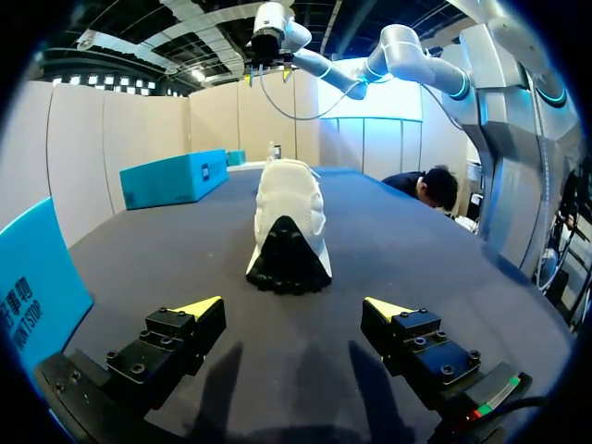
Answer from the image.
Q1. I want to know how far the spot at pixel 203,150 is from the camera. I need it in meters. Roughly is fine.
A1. 2.5 m

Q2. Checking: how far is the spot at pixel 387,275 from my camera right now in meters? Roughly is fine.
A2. 0.2 m

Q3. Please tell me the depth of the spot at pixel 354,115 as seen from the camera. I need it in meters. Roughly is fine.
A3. 1.6 m

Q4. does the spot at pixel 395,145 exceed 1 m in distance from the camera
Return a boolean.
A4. true

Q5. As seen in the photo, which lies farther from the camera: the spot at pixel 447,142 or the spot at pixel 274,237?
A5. the spot at pixel 447,142

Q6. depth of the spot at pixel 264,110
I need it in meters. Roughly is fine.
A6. 2.2 m

